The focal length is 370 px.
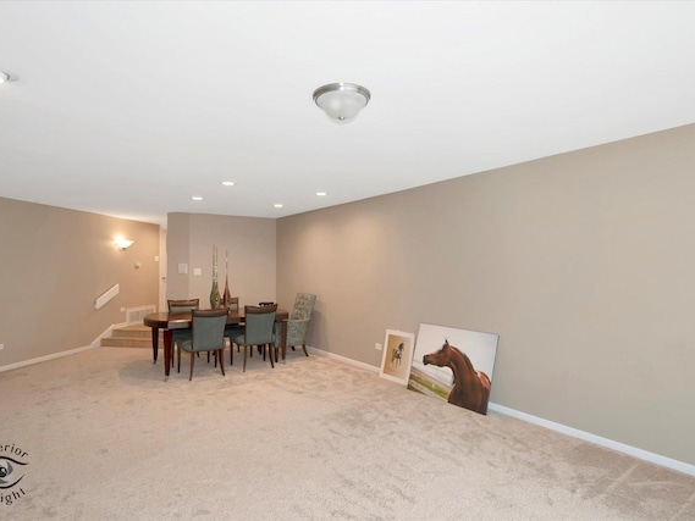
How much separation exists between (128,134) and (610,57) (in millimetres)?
3166

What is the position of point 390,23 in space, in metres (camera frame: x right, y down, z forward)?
(0.18, -1.01, 1.59)

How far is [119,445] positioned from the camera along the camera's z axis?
10.2 feet

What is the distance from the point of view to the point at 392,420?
3.68m

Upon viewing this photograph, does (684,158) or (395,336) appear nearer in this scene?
(684,158)

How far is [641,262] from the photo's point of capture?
3.00 meters

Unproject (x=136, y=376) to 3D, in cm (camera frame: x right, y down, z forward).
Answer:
(-288, 158, 506)

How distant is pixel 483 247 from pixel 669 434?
215 centimetres

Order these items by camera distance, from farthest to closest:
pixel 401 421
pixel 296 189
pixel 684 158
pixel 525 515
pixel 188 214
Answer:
pixel 188 214 > pixel 296 189 > pixel 401 421 > pixel 684 158 > pixel 525 515

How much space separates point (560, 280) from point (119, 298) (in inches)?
301

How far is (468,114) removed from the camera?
253cm

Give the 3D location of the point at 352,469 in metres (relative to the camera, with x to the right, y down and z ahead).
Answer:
(0.04, 1.56, 2.79)

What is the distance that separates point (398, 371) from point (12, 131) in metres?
4.50

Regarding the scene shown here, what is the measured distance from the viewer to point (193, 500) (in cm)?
240

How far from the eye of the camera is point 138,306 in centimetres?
795

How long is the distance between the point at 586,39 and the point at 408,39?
0.82 metres

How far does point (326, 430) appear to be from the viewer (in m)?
3.45

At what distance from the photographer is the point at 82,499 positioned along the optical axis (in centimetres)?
240

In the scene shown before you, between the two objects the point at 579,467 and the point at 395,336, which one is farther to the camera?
the point at 395,336

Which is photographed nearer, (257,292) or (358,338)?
(358,338)

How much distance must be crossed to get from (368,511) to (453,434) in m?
1.34

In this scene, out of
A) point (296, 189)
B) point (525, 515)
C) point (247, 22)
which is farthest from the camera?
point (296, 189)

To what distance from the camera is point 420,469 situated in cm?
280
